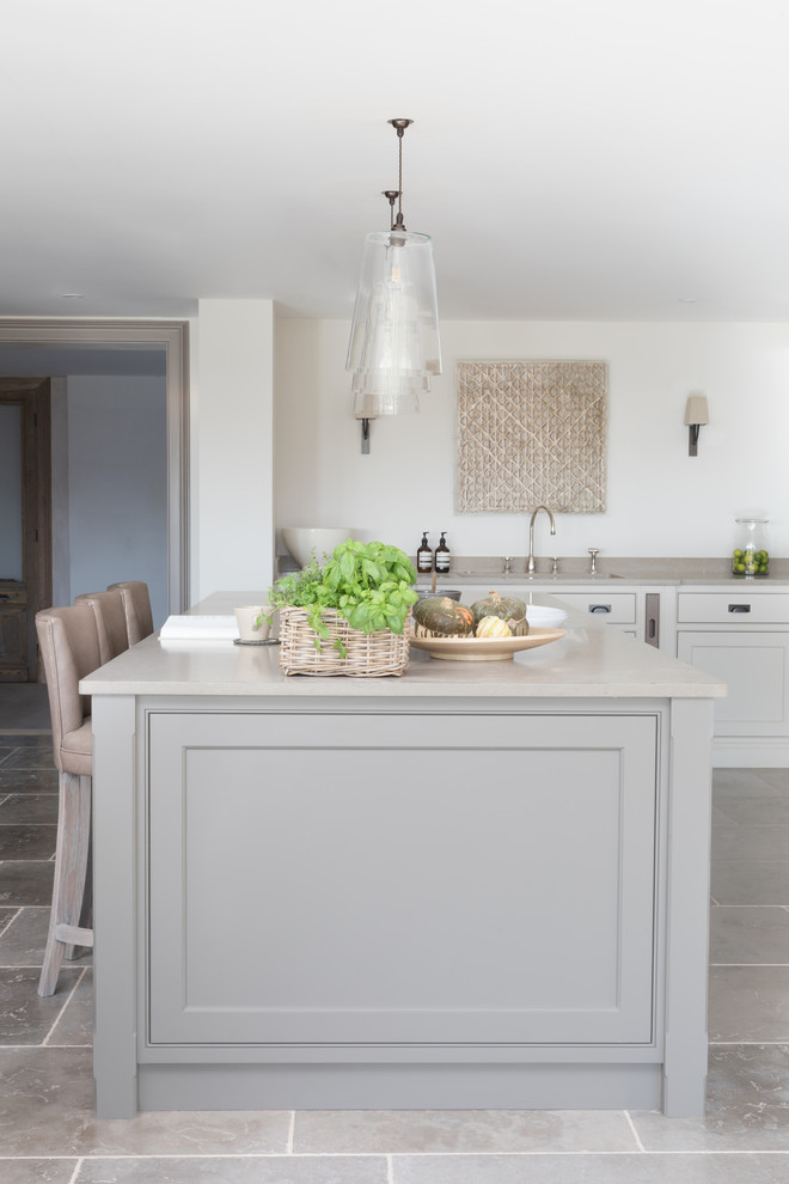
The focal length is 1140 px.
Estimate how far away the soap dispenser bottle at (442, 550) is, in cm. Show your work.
Edges: (442, 531), (442, 573)
Physical size ≈ 22.2 cm
Size in the image = 573 - 531 = 42 px
Depth = focal length * physical size / size in the image = 1140 * 22.2 / 42 = 602.6 cm
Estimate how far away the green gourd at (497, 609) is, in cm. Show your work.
Edges: (470, 608), (526, 608)
Physical size ≈ 13.2 cm
Size in the image = 526 - 470 = 56 px
Depth = focal length * physical size / size in the image = 1140 * 13.2 / 56 = 268.7 cm
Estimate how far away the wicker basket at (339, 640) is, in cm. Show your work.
Edges: (279, 642), (410, 644)
Physical size ≈ 26.4 cm
Size in the image = sqrt((410 - 279)^2 + (644 - 642)^2) = 131 px
Depth = focal length * physical size / size in the image = 1140 * 26.4 / 131 = 229.7 cm
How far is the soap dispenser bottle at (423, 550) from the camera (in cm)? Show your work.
Edges: (424, 532), (424, 573)
Physical size ≈ 22.0 cm
Size in the image = 573 - 532 = 41 px
Depth = focal length * physical size / size in the image = 1140 * 22.0 / 41 = 611.7 cm
